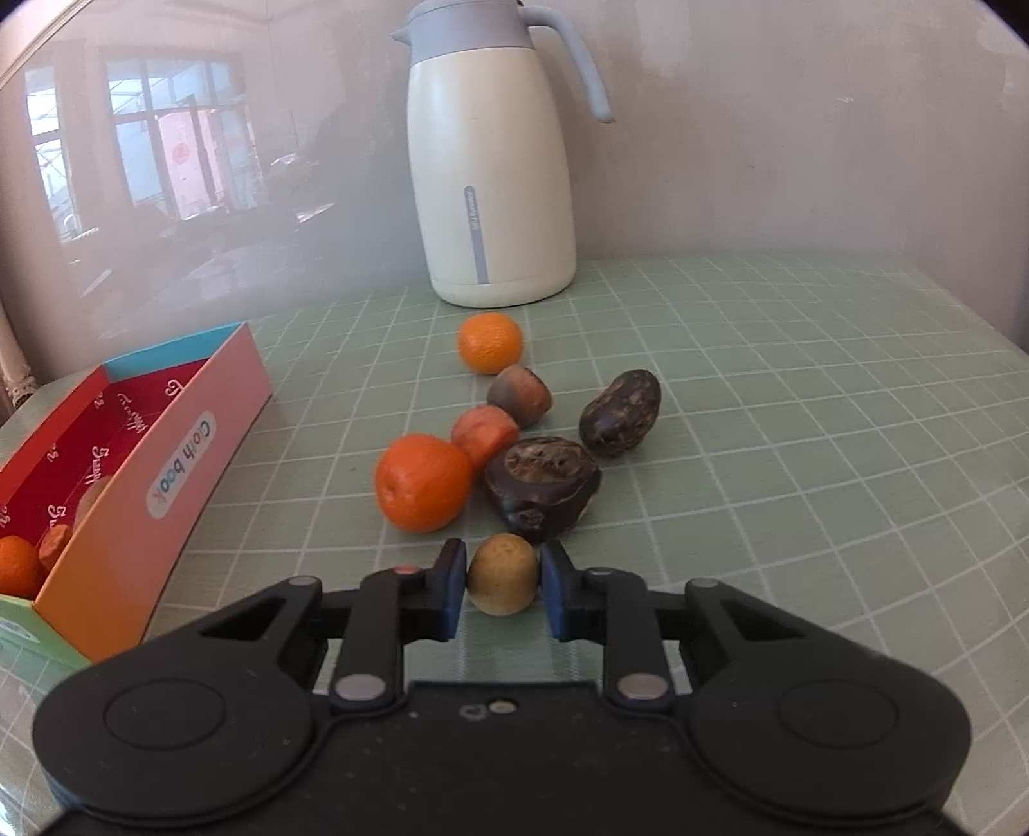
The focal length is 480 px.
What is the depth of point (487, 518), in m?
0.195
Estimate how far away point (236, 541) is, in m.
0.201
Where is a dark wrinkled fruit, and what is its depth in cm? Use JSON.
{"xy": [542, 486], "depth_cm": 17.2}
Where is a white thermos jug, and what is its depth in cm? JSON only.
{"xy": [492, 174], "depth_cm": 30.6}
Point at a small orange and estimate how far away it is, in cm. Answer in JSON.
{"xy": [491, 343], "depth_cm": 27.1}
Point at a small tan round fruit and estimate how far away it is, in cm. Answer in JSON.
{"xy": [502, 574], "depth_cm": 12.9}
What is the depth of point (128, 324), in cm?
48.7
